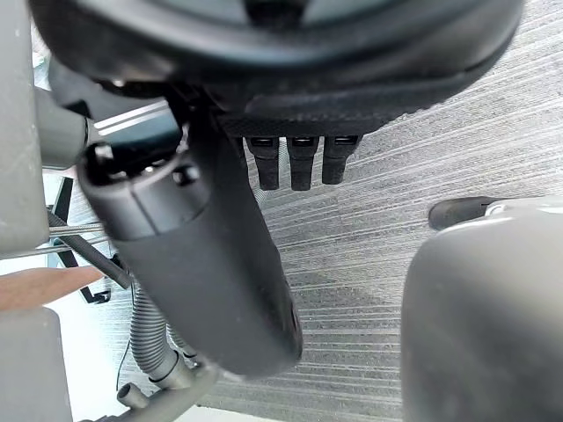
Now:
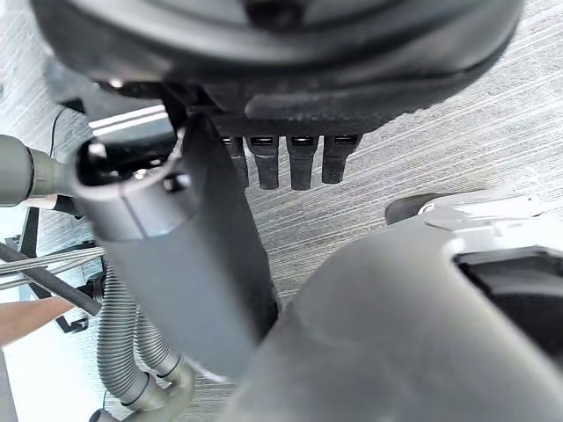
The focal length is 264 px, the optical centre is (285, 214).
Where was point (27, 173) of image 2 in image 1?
[82, 137]
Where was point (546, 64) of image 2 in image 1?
out of view
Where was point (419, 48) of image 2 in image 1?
on the gripper
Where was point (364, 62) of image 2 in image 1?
on the gripper
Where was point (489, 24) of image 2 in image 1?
on the gripper
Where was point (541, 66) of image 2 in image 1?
out of view
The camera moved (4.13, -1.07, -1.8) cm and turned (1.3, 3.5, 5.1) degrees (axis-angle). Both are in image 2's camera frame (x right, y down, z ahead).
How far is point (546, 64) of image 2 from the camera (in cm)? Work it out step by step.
Match in image 1: out of view, so can't triangulate
Depth by eye ≈ 49.0 cm
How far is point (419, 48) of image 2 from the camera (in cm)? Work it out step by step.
Match in image 1: it moves with the camera, so can't triangulate
Depth by eye ≈ 4.2 cm
